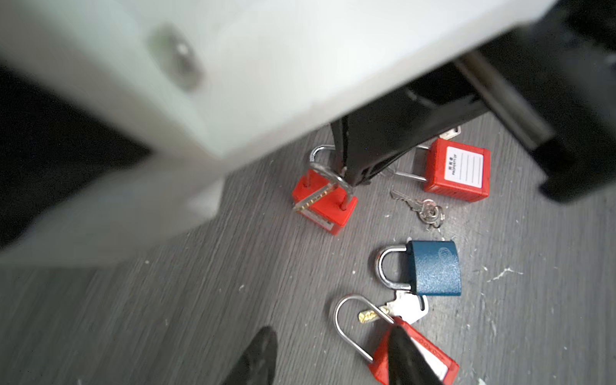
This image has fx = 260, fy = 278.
**Question:** Camera-to-point [558, 331] range? Tell me briefly.
**Answer:** Close to 18.4 cm.

**Question:** What's the depth to point [486, 214]? Tell me briefly.
**Answer:** Roughly 20.6 cm from the viewpoint.

**Question:** What's the distance between point [261, 275] and point [211, 321]? Tell me briefly.
**Answer:** roughly 4.4 cm

**Question:** Depth of point [211, 321] from the viewer? Tell me briefly.
**Answer:** Its depth is about 18.8 cm.

**Question:** Find the distance between point [394, 312] and the camera. Tell me briefly.
**Answer:** Its depth is about 18.6 cm.

**Question:** how far away is point [137, 281] from the camera in this shot
Tell me briefly.
**Answer:** 19.5 cm from the camera.

**Question:** Next, the distance between point [558, 331] and point [137, 281]. Tell me briefly.
**Answer:** About 31.9 cm, straight-line.

**Question:** Point [486, 214] is how far from point [394, 312]? Tell me briefly.
**Answer:** Best guess: 11.0 cm.

